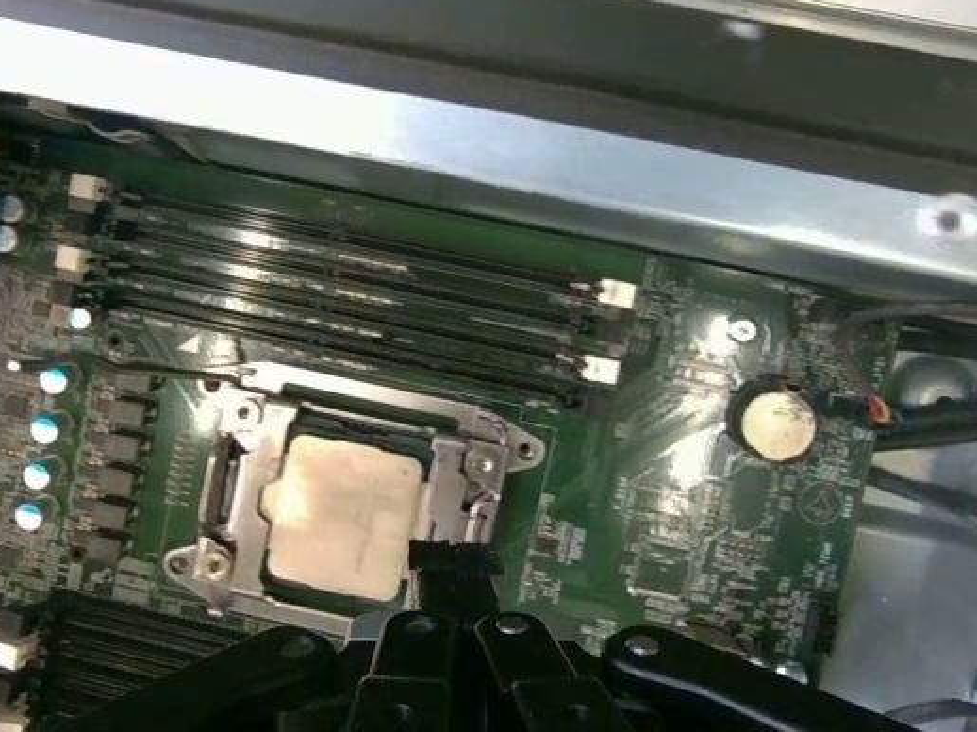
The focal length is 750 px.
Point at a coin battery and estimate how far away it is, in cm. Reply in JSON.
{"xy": [776, 423], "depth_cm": 20.9}
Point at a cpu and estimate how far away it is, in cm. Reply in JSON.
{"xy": [344, 515], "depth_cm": 21.5}
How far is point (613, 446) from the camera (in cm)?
21.8
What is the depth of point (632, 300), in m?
0.199
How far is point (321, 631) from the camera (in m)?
0.217
